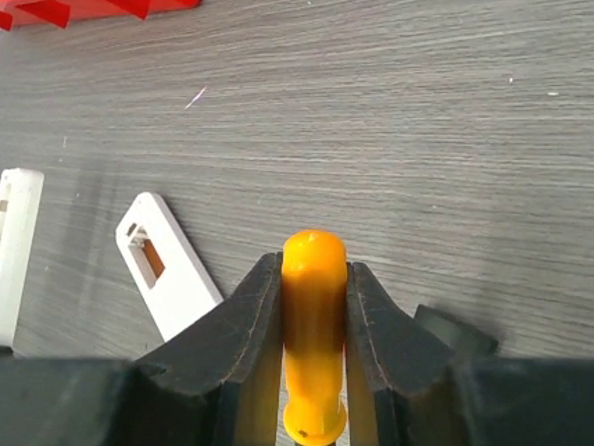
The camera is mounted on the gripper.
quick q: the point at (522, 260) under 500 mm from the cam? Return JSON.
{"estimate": true}
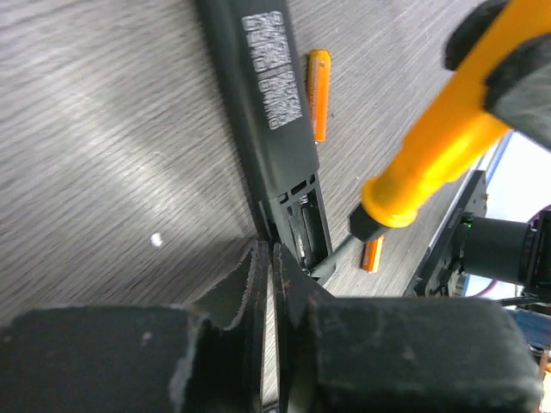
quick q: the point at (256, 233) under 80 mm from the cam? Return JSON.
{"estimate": false}
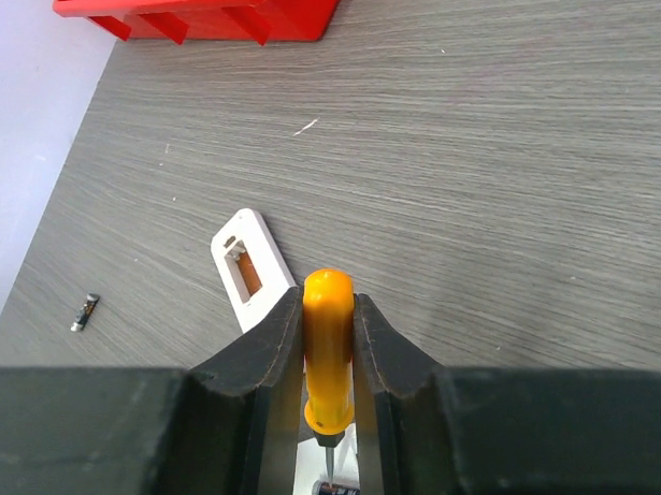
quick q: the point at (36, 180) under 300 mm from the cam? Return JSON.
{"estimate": false}
